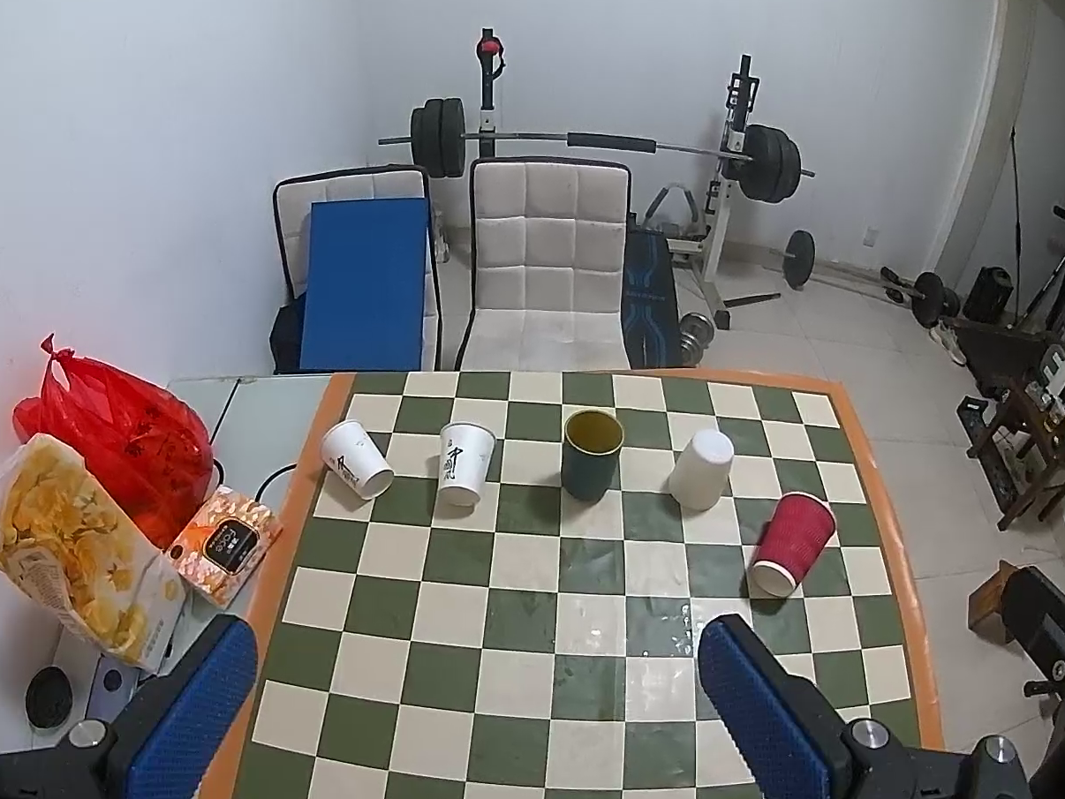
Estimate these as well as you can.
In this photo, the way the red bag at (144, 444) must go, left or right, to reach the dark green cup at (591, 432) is right.
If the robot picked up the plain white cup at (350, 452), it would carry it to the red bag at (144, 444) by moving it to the left in the frame.
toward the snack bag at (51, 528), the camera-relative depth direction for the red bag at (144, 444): closer
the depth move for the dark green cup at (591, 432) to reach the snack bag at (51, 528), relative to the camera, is closer
